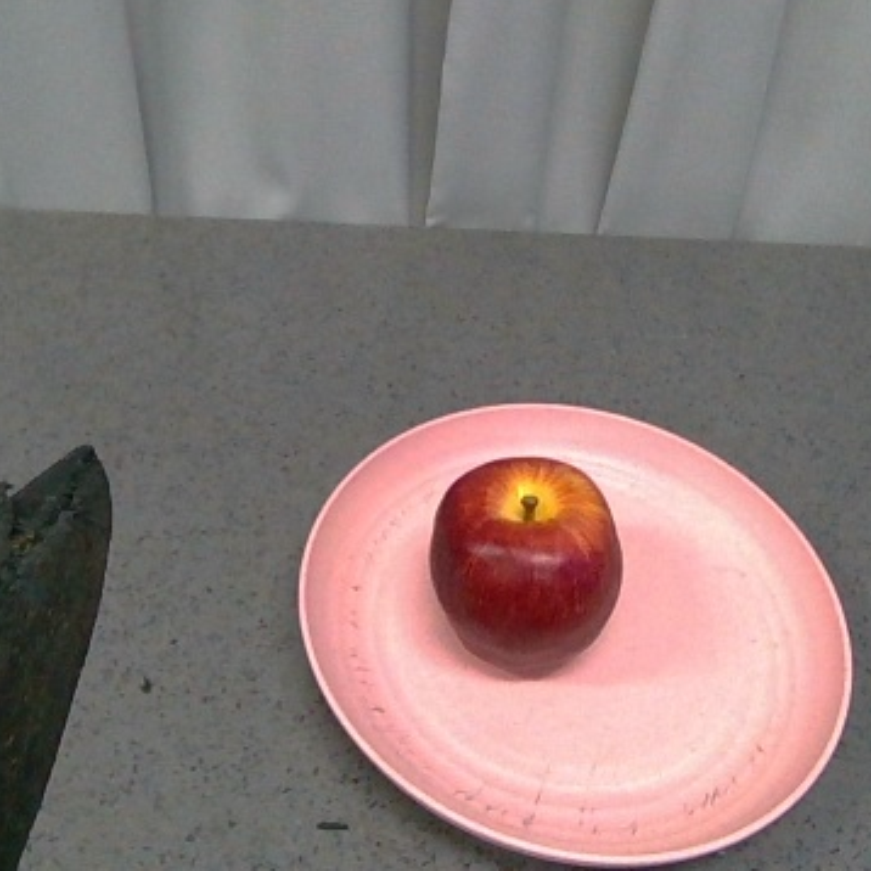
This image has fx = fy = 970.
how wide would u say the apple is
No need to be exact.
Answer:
7 cm
